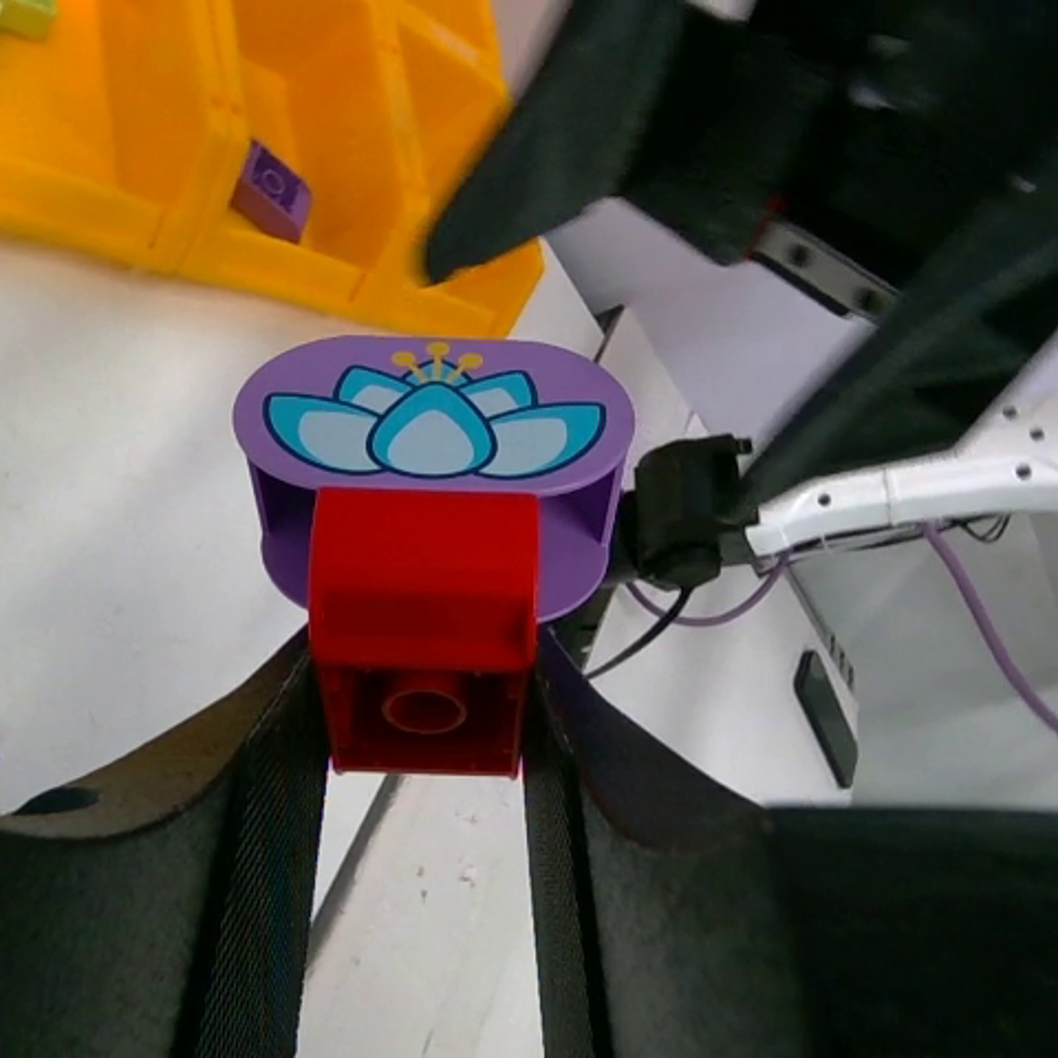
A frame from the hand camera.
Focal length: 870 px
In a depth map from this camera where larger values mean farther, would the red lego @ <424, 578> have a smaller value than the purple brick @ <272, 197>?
yes

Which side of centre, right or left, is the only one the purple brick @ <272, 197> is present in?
left

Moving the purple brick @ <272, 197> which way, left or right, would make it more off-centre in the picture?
left

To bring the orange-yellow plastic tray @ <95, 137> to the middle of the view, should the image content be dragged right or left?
right

